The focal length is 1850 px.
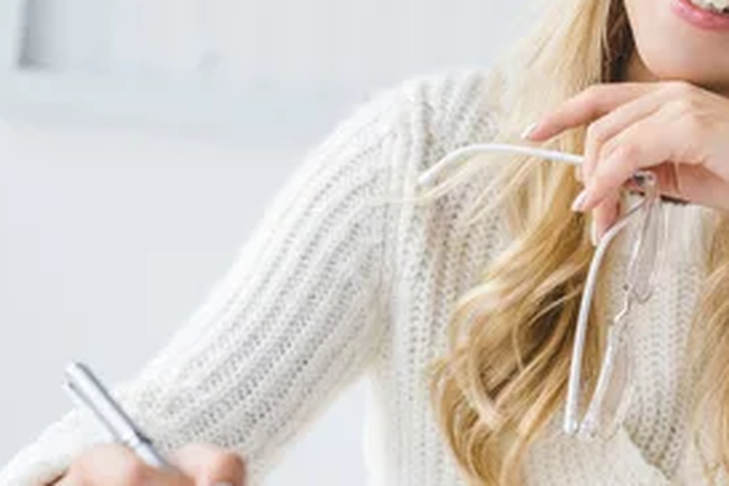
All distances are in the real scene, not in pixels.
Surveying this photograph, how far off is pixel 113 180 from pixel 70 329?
0.65 ft

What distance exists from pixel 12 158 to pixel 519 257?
1.14 m

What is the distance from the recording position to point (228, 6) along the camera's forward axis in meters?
2.41

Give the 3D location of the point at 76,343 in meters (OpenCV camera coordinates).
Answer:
(-0.37, 0.13, 2.39)

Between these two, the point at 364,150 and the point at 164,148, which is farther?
the point at 164,148

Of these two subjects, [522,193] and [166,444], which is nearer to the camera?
[166,444]

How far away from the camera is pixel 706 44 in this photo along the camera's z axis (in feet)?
4.49

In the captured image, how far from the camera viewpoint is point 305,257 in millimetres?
1402

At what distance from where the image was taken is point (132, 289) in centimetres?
240

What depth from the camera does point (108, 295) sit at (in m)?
2.40

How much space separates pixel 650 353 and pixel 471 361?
165 mm

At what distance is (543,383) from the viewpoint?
1388mm

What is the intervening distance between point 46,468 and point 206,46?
133 centimetres

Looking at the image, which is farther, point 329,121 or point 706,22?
point 329,121

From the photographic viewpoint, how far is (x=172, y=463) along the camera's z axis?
2.87 feet

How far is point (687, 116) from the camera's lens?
1.19 meters

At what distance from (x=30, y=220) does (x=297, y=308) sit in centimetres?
108

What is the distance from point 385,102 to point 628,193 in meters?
0.29

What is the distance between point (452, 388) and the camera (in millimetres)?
1426

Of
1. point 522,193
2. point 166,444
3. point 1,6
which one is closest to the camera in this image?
point 166,444

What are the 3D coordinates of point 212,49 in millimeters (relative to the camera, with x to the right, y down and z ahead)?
(-197, -250, 2395)

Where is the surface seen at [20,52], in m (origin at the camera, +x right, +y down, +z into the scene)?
(-0.43, -0.24, 2.35)

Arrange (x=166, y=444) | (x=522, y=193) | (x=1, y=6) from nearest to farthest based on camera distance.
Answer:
(x=166, y=444), (x=522, y=193), (x=1, y=6)
